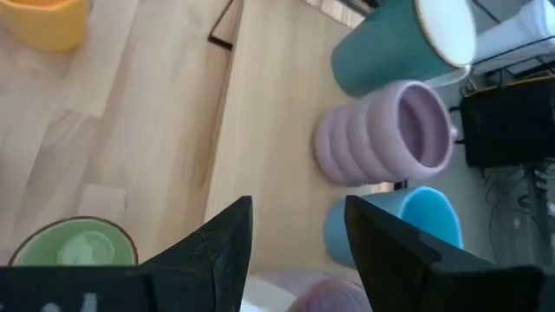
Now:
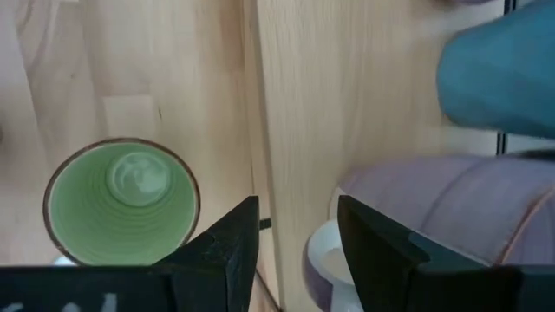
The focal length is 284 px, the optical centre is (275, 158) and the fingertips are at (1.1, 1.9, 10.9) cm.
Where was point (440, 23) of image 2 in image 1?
[328, 192]
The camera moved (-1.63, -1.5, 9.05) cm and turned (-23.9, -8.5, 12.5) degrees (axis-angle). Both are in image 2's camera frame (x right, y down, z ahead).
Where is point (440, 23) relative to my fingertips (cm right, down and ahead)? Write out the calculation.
In image 1: (328, 192)
Lens distortion: small
Corrected for the turn = (328, 192) rotated by (23.9, 8.5, -12.5) degrees = (370, 52)
Disparity in x = 370 - 440 = -70 px
Pixels from centre = 370 - 275 = 95 px
Depth = (focal length · move right - pixels from centre · move ahead) / disparity = (284 · (-1.63) - 95 · 9.05) / (-70) = (-462.92 - 859.75) / (-70) = -1322.67 / (-70) = 18.9 cm
Right of the camera ≈ 11.1 cm
Down from the camera ≈ -9.1 cm
From the fingertips = (right, down, depth) - fingertips = (11.1, -9.1, 18.9) - (1.1, 1.9, 10.9) = (10.0, -11.0, 8.0) cm
Between the fingers? no
